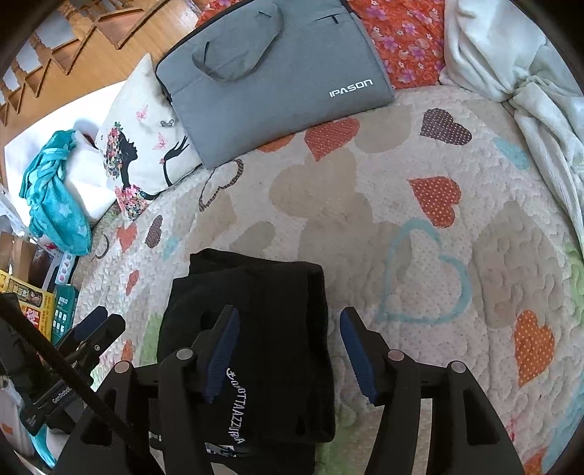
Which is nearer to the camera, would you say: the spot at [349, 323] or the spot at [131, 261]? Return JSON. -> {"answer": "spot at [349, 323]"}
At what distance from the camera does the spot at [458, 269] appear? Report lengths in millimeters. Return JSON. -> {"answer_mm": 148}
What depth does the camera see the spot at [452, 162] at? Report lengths in millimeters. Return JSON. -> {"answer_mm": 184}
How much distance separates the camera from the spot at [412, 153]? Report lengths in millimeters. Return JSON. -> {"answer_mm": 213}
How far do you reckon the spot at [452, 162] is from the spot at [349, 323]? Report lengths in millimeters. Return JSON. -> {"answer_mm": 219}
need distance the spot at [168, 189] to the spot at [131, 261]
Report lengths in millimeters. Return JSON. -> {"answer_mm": 199}
what is distance of the spot at [375, 93] to the camera
Report lengths in millimeters. Return JSON. -> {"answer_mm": 256}
